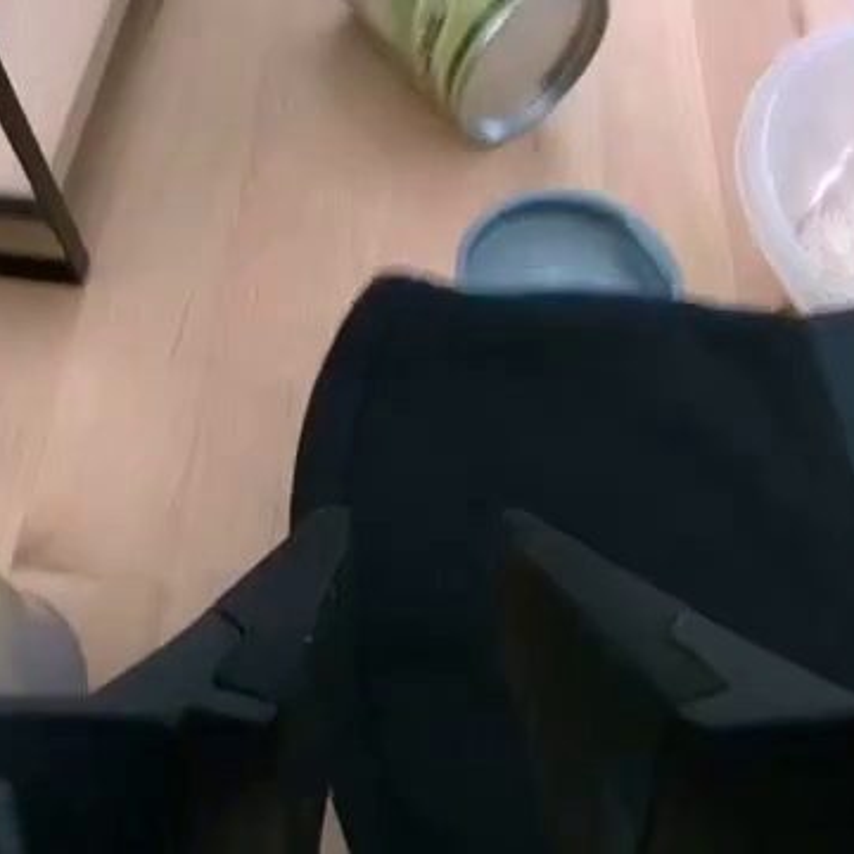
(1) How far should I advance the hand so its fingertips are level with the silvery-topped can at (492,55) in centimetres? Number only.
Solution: 20.3
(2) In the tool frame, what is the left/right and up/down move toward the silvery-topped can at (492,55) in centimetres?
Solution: 3.9 right and 8.3 up
